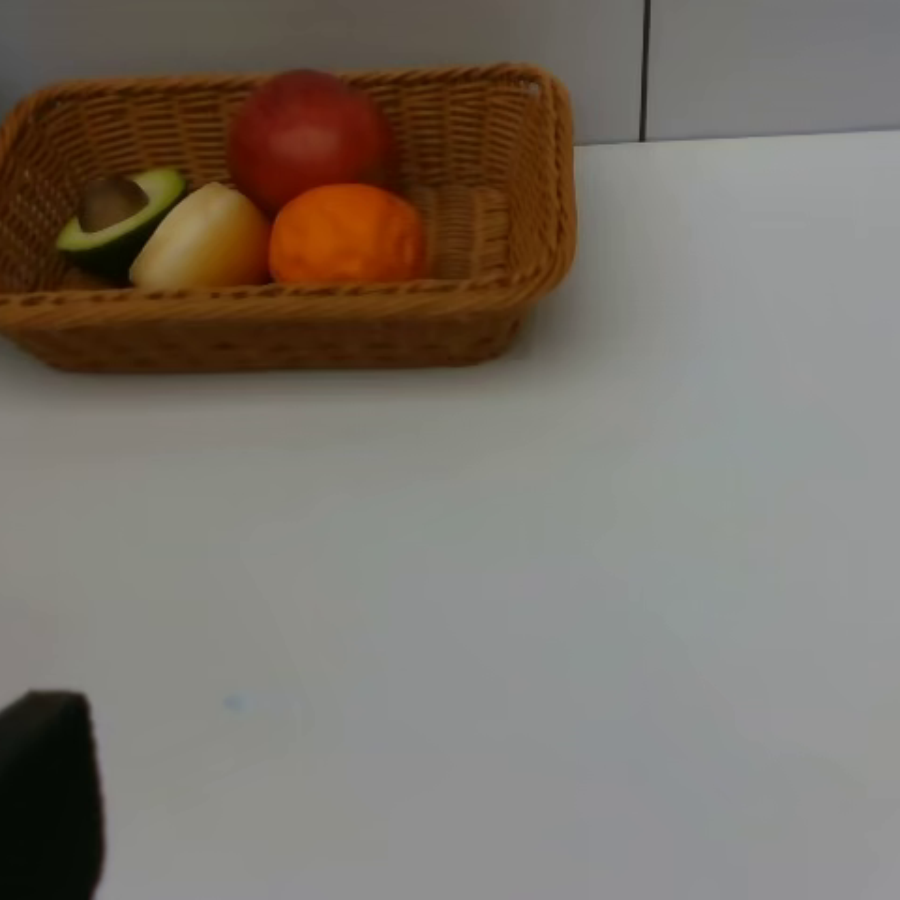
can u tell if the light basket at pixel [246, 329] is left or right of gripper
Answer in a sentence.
To line up with the light basket at pixel [246, 329], the gripper must shift left.

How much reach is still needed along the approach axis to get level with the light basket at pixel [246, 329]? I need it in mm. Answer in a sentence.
Ignoring sideways offset, the light basket at pixel [246, 329] is ahead of the fingertips along the approach axis by 379 mm.

